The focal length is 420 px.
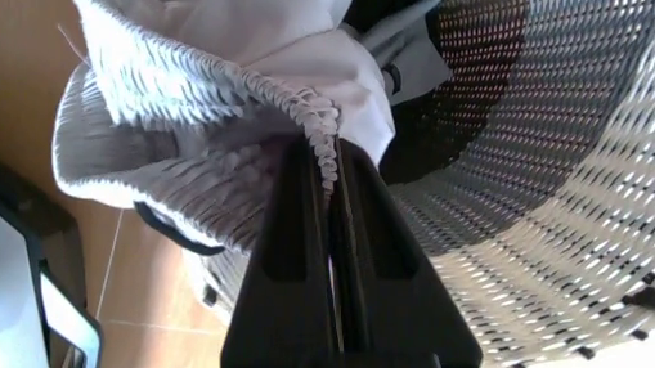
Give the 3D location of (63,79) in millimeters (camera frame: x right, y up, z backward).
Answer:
(-357, 142, -530)

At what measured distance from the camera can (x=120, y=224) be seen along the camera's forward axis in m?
0.60

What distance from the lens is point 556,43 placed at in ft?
1.78

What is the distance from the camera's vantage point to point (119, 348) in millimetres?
672

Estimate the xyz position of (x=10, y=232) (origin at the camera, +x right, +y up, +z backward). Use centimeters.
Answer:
(-27.4, -4.2, -33.9)

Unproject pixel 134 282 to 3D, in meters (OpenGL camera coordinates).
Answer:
(-0.303, -0.155, -0.639)

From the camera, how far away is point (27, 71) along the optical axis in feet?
1.68

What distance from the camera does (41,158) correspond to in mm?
558

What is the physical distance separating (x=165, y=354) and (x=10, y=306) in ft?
1.26

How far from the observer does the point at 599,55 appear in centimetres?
49.7

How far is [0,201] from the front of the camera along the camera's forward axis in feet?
1.10

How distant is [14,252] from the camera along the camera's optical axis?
1.138ft

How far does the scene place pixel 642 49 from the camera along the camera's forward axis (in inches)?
17.84
